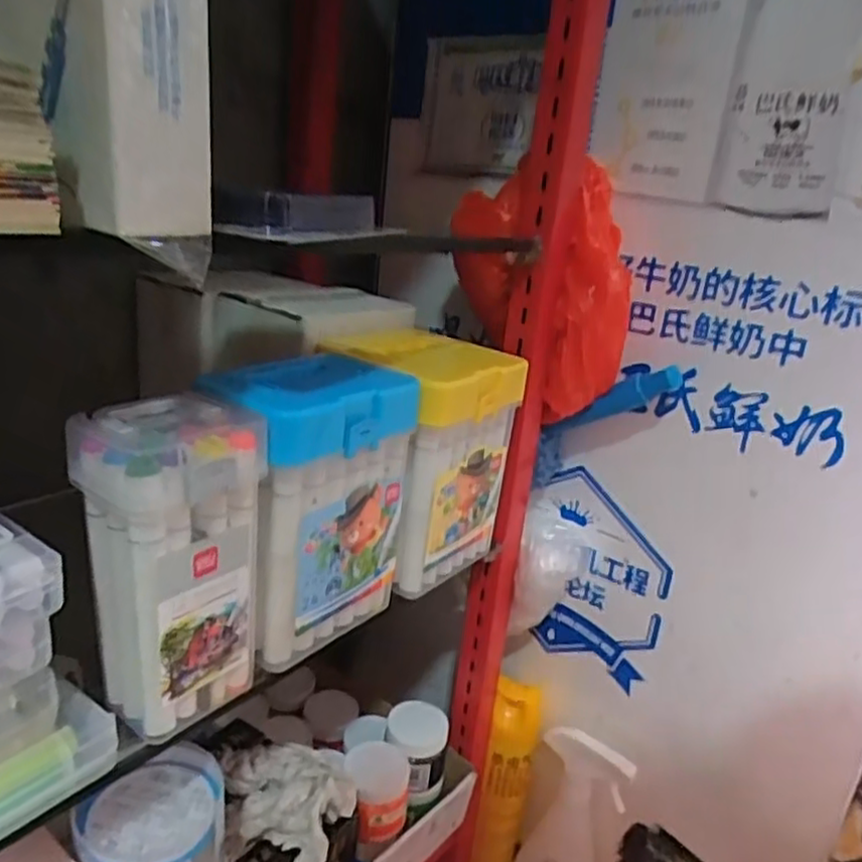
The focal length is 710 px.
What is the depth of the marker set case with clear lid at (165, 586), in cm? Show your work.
Opposite edges: (121, 403), (170, 736)
Real span ≈ 16.7 cm
Span in the image = √((170 − 121)² + (736 − 403)²) = 337 px
Depth = focal length × real span ÷ span in the image = 710 × 16.7 ÷ 337 = 35.2 cm
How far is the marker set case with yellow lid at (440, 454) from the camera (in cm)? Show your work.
Opposite edges: (415, 329), (415, 598)
Real span ≈ 20.1 cm
Span in the image = 598 − 329 = 269 px
Depth = focal length × real span ÷ span in the image = 710 × 20.1 ÷ 269 = 53.1 cm
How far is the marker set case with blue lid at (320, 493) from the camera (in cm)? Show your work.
Opposite edges: (284, 359), (284, 671)
Real span ≈ 19.1 cm
Span in the image = 671 − 359 = 312 px
Depth = focal length × real span ÷ span in the image = 710 × 19.1 ÷ 312 = 43.5 cm
